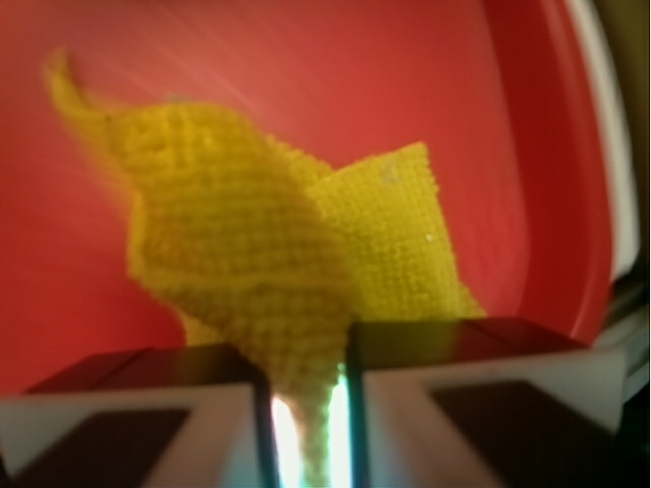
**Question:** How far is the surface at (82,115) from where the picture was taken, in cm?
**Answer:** 7.9 cm.

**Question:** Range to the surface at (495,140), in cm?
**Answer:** 10.5 cm.

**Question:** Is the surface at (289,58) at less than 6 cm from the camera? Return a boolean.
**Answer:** False

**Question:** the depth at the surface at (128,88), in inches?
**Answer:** 3.2 in.

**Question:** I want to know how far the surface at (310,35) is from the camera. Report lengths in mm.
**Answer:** 88 mm.

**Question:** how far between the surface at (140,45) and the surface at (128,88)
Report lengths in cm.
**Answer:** 1.1 cm.

